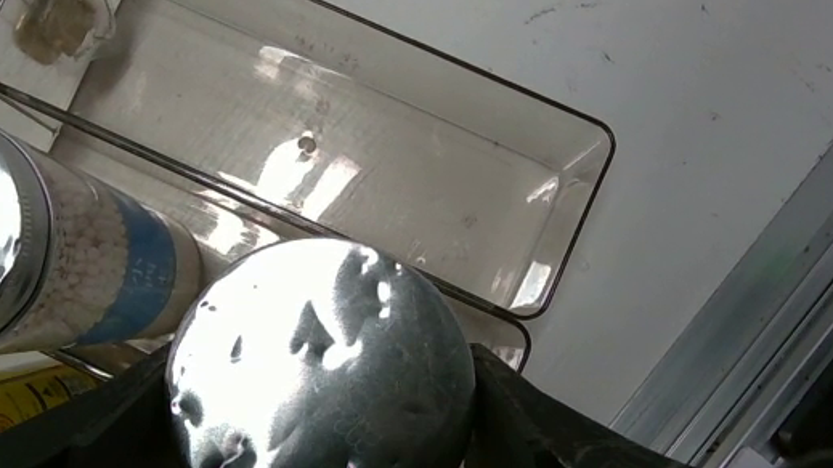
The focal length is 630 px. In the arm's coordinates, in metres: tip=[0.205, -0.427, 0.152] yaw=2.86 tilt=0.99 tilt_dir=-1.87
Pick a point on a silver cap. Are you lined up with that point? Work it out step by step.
Silver cap: at (321, 366)
Spot straight below the gripper: (328, 355)
Offset right in the picture ~ 0.000 m
Offset up in the picture ~ -0.002 m
Picture right, in the arm's axes = (cos(yaw), sin(yaw)) = (cos(2.86), sin(2.86)) = (-0.961, 0.278)
Picture up, in the arm's axes = (-sin(yaw), cos(yaw)) = (-0.278, -0.961)
Move = offset right * picture right + offset up * picture up = 0.000 * (-0.961, 0.278) + (-0.002) * (-0.278, -0.961) = (0.001, 0.002) m
Target = tip + move = (0.205, -0.427) + (0.001, 0.002) = (0.206, -0.425) m
Distance to move = sqrt(0.001**2 + 0.002**2) = 0.002 m
Lined up (within 0.02 m)? 0.002 < 0.02, so yes
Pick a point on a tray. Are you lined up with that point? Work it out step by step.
Tray: at (328, 122)
Spot straight below the gripper: (328, 355)
Offset right in the picture ~ -0.004 m
Offset up in the picture ~ 0.106 m
Picture right, in the arm's axes = (cos(yaw), sin(yaw)) = (cos(2.86), sin(2.86)) = (-0.961, 0.278)
Picture up, in the arm's axes = (-sin(yaw), cos(yaw)) = (-0.278, -0.961)
Move = offset right * picture right + offset up * picture up = -0.004 * (-0.961, 0.278) + 0.106 * (-0.278, -0.961) = (-0.026, -0.103) m
Target = tip + move = (0.205, -0.427) + (-0.026, -0.103) = (0.179, -0.530) m
Distance to move = sqrt((-0.026)**2 + (-0.103)**2) = 0.106 m
Lined up (within 0.02 m)? 0.106 >= 0.02, so no
